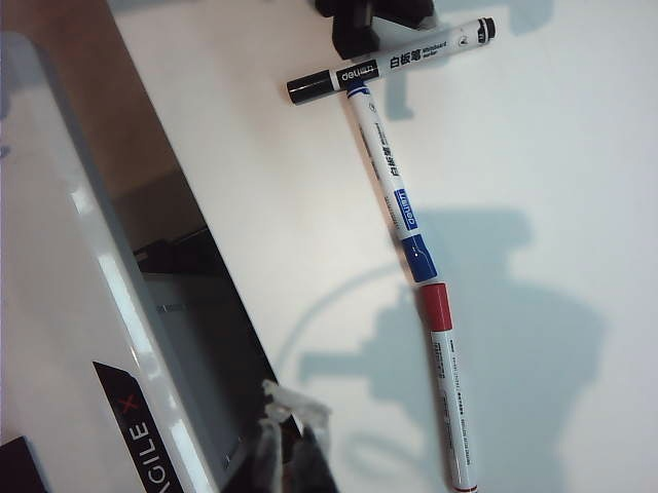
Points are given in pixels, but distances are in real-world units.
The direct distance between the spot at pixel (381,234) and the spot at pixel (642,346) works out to 18.9 centimeters.
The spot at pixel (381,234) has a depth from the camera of 33.4 centimeters.
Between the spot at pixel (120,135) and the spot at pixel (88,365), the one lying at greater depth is the spot at pixel (120,135).
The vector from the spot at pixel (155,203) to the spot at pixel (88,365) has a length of 83.2 centimeters.
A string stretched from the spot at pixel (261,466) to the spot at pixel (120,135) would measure 122.0 centimeters.
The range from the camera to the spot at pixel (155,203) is 113.1 centimeters.
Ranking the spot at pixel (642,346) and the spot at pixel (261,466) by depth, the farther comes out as the spot at pixel (642,346).
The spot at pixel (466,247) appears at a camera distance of 32.7 centimeters.
